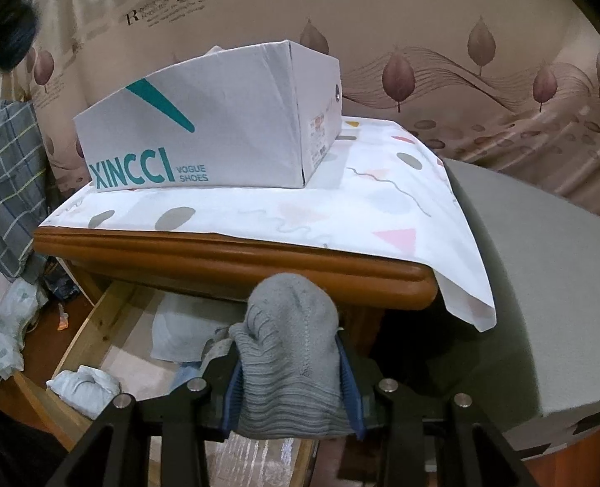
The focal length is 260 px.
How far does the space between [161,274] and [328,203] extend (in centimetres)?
12.7

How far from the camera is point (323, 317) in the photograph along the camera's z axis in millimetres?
104

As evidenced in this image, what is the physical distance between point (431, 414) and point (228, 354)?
7.7cm

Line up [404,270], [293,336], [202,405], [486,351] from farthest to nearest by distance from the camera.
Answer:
[486,351]
[404,270]
[293,336]
[202,405]

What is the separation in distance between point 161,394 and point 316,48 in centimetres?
60.7

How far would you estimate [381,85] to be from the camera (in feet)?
1.244

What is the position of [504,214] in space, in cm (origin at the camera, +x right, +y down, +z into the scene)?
(23.5, -4.0, 22.5)

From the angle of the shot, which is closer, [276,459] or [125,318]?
[276,459]

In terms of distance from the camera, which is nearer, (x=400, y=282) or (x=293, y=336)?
(x=293, y=336)

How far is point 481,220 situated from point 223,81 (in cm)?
26.4

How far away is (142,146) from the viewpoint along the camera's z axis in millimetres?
203

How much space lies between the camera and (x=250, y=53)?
0.137 meters

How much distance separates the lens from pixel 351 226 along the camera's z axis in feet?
0.486

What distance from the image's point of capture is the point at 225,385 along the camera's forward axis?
0.072 metres

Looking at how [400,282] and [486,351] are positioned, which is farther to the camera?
[486,351]

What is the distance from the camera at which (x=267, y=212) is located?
0.166m

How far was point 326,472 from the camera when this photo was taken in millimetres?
350

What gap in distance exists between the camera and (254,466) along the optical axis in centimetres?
19.8

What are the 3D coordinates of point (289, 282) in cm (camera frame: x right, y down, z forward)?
(-0.5, 1.7, 11.1)

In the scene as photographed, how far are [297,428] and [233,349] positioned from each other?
0.134 ft

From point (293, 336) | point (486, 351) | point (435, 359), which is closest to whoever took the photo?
point (293, 336)

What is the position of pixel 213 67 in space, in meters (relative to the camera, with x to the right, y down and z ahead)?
(-0.060, -0.128, 0.144)

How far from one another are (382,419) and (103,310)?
1.419 feet
